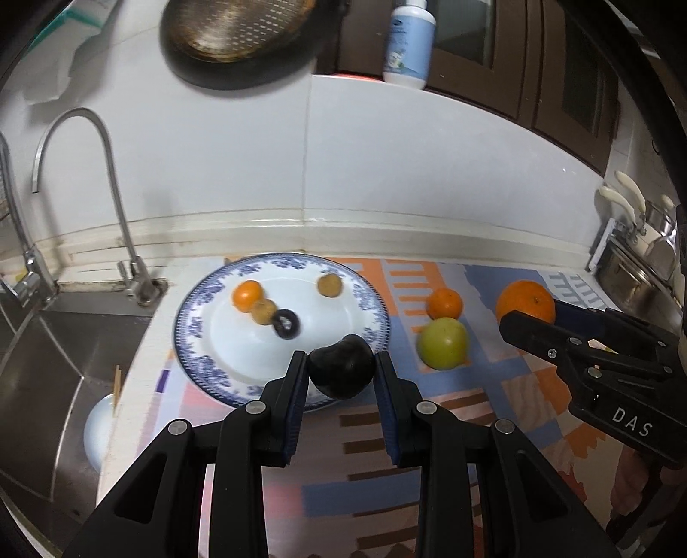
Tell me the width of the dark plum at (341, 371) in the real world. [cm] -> Around 2.9 cm across.
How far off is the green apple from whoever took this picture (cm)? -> 21.3 cm, roughly.
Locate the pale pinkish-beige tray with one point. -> No pale pinkish-beige tray in view, so I can't say.
